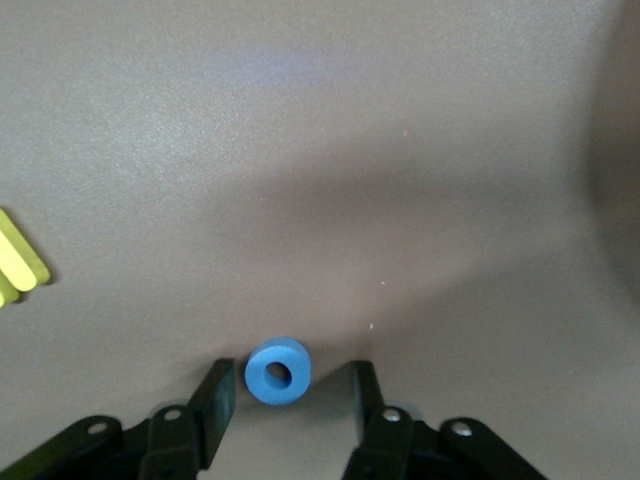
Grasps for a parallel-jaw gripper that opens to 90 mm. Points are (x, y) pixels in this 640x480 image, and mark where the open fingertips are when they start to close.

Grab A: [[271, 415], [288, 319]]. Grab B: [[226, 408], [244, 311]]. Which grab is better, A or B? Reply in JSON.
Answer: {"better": "A", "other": "slips"}

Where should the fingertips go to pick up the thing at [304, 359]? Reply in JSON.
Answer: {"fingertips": [[221, 358], [337, 377]]}

